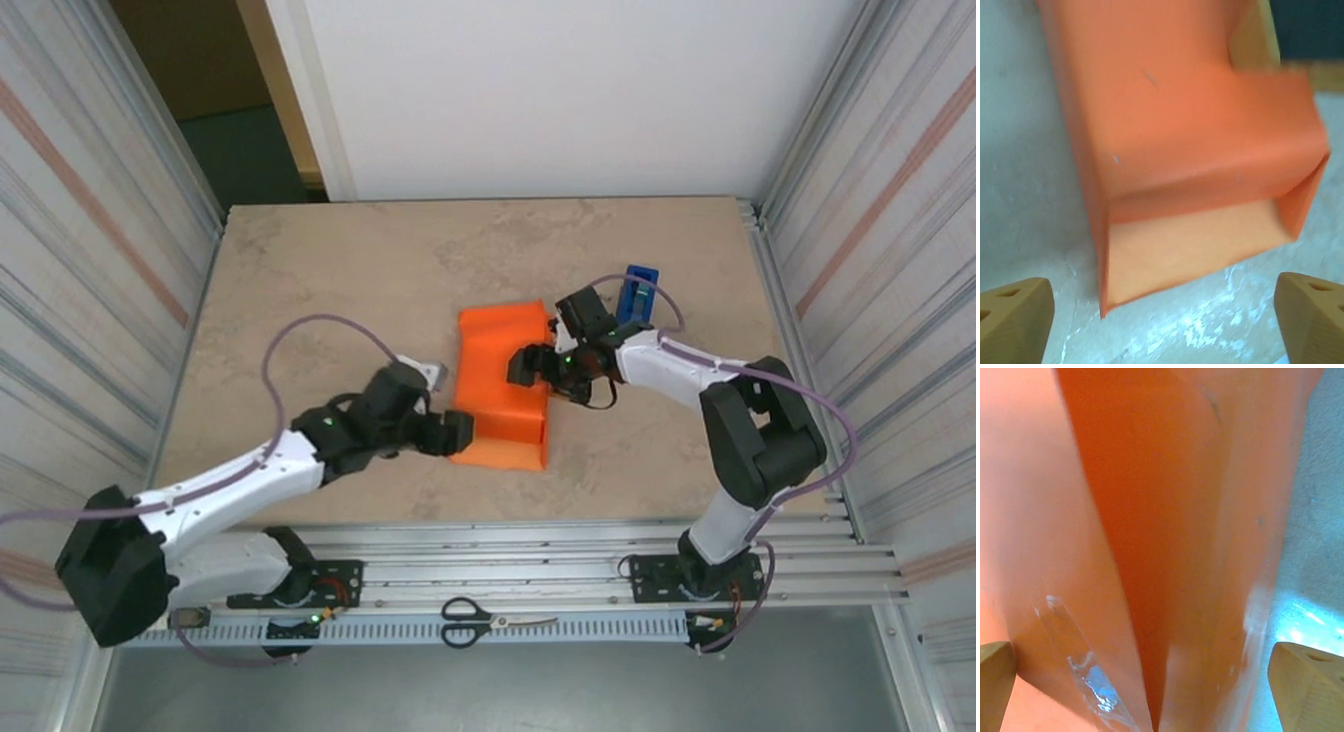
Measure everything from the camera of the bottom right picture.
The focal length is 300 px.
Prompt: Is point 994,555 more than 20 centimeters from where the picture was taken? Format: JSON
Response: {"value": false}

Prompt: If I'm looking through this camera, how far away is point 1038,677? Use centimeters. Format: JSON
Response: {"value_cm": 9.1}

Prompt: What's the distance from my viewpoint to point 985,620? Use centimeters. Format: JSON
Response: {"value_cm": 9.4}

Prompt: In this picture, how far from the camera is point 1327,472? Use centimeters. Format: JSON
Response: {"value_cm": 10.1}

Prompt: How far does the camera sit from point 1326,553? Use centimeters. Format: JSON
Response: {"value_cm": 10.7}

